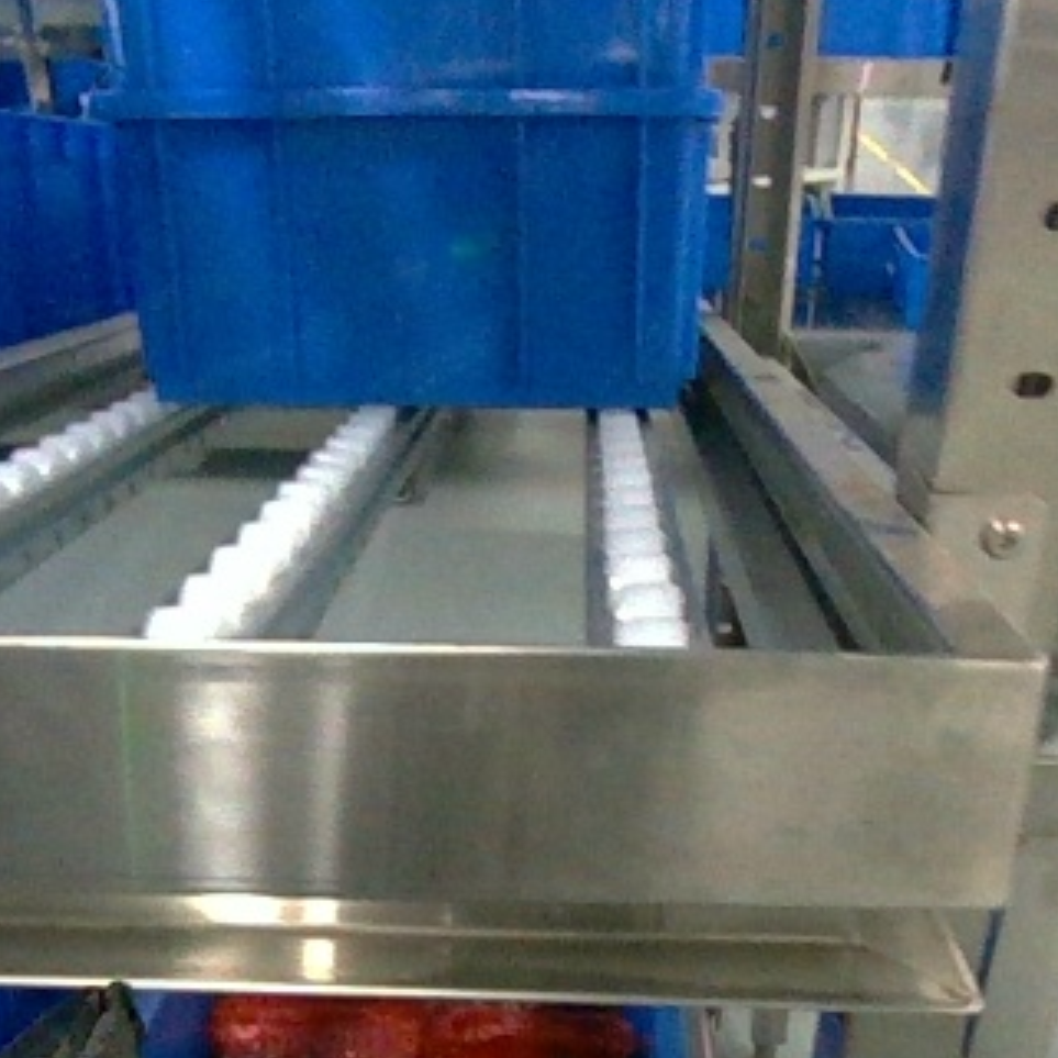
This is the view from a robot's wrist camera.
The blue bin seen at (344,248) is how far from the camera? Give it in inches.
About 29.1 inches

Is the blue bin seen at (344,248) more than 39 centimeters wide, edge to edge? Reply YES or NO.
NO

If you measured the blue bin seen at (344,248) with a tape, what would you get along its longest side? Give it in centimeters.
About 31.5 centimeters

